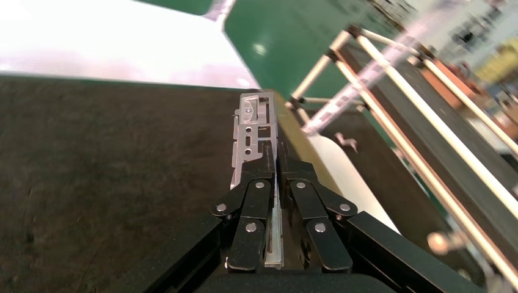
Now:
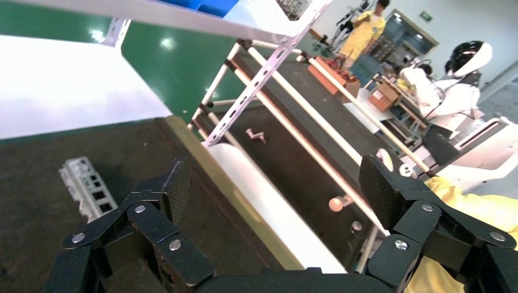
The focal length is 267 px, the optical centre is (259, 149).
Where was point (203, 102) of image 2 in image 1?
[294, 96]
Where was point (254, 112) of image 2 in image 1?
[347, 116]
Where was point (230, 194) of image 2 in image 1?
hidden
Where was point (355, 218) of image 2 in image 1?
[461, 266]
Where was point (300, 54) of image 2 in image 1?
[414, 55]
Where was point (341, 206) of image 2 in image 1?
[446, 248]
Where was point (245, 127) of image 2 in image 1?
[334, 130]
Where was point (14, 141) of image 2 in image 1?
[91, 83]
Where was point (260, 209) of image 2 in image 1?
hidden
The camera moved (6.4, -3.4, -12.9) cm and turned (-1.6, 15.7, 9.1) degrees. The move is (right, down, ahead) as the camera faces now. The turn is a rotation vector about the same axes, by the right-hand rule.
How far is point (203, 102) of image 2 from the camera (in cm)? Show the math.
In image 1: (294, 96)
Lens distortion: small
With the camera's turn undone = (294, 96) rotated by (1.6, -15.7, -9.1) degrees = (211, 89)
Disparity in y = 89 - 102 = -13 px
Pixels from centre = 89 - 149 = -60 px
Depth = (focal length · move down - pixels from centre · move ahead) / disparity = (267 · (-3.4) - (-60) · (-12.9)) / (-13) = (-907.8 - 774) / (-13) = -1681.8 / (-13) = 129.4 cm
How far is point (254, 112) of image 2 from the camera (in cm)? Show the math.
In image 1: (347, 116)
Lens distortion: small
With the camera's turn undone = (347, 116) rotated by (1.6, -15.7, -9.1) degrees = (265, 103)
Disparity in x = 265 - 254 = 11 px
Pixels from centre = 265 - 259 = 6 px
Depth = (focal length · move right - pixels from centre · move ahead) / disparity = (267 · 6.4 - 6 · (-12.9)) / 11 = (1708.8 - (-77.4)) / 11 = 1786.2 / 11 = 162.4 cm
